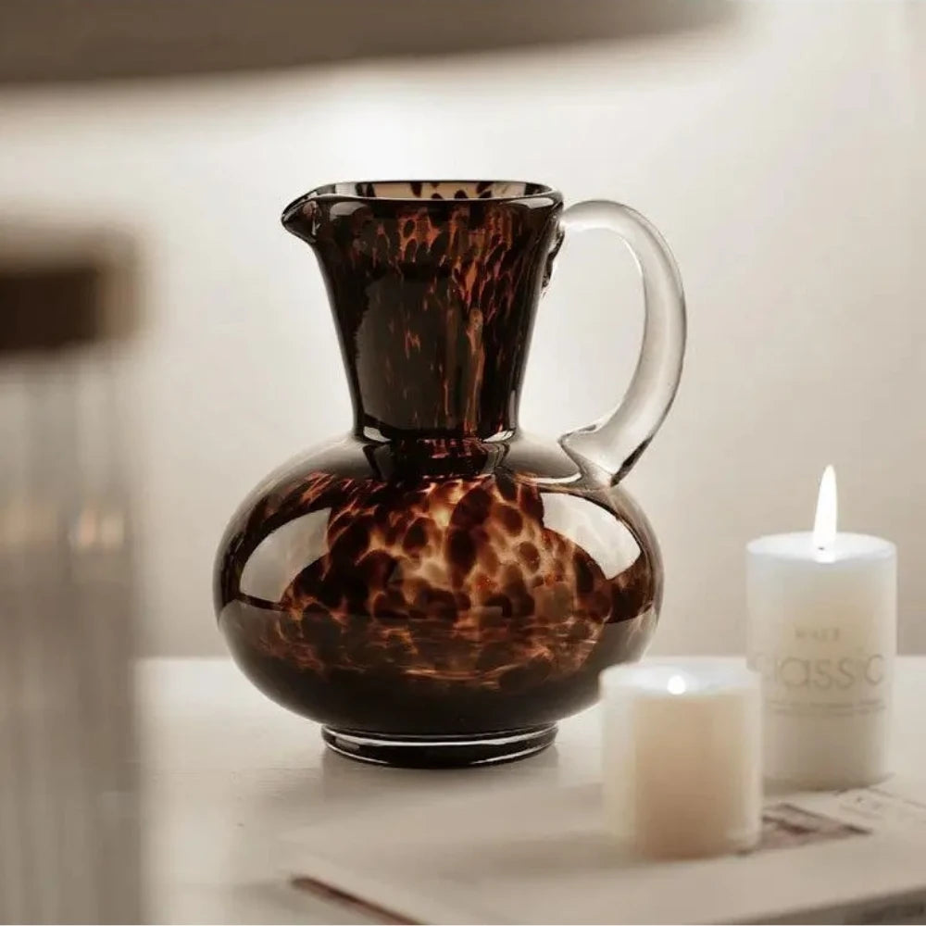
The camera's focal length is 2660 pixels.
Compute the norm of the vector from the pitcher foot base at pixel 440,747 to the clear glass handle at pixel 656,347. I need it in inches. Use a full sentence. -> The direct distance between the pitcher foot base at pixel 440,747 and the clear glass handle at pixel 656,347 works out to 7.0 in.
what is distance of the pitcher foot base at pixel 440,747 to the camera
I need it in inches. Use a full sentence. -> The distance between the lens and the pitcher foot base at pixel 440,747 is 39.6 in.
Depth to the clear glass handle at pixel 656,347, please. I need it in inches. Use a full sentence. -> Looking through the camera, the clear glass handle at pixel 656,347 is about 41.1 in away.
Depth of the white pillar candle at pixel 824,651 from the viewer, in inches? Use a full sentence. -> The estimated depth of the white pillar candle at pixel 824,651 from the camera is 38.2 in.
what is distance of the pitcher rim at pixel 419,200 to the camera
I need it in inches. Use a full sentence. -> In camera coordinates, the pitcher rim at pixel 419,200 has a depth of 38.6 in.
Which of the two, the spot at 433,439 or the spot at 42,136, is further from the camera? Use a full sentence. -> In this photo, of the spot at 433,439 and the spot at 42,136, the more distant one is the spot at 42,136.
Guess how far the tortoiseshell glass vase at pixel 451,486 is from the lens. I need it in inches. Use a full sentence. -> Measured from the camera, the tortoiseshell glass vase at pixel 451,486 is 38.6 in away.
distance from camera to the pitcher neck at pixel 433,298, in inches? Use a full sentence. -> The distance from the camera to the pitcher neck at pixel 433,298 comes out to 38.9 in.
